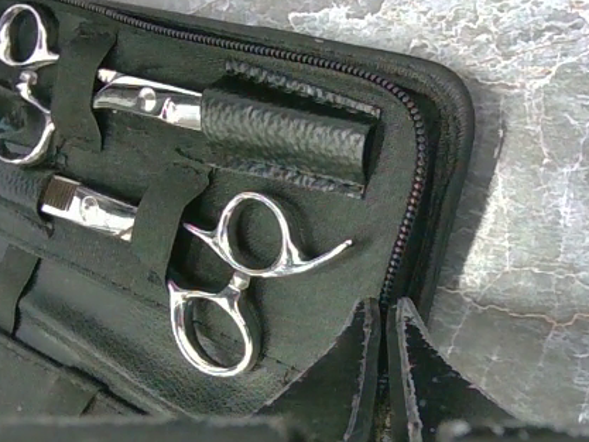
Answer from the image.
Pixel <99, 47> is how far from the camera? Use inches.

Its depth is about 8.2 inches.

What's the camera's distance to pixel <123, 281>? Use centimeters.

It's 20.8 centimeters away.

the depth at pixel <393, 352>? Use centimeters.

Depth: 10.4 centimeters.

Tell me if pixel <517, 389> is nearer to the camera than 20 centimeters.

yes

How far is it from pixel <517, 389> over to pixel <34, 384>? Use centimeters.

About 17.4 centimeters, straight-line.

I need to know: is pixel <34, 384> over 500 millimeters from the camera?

no

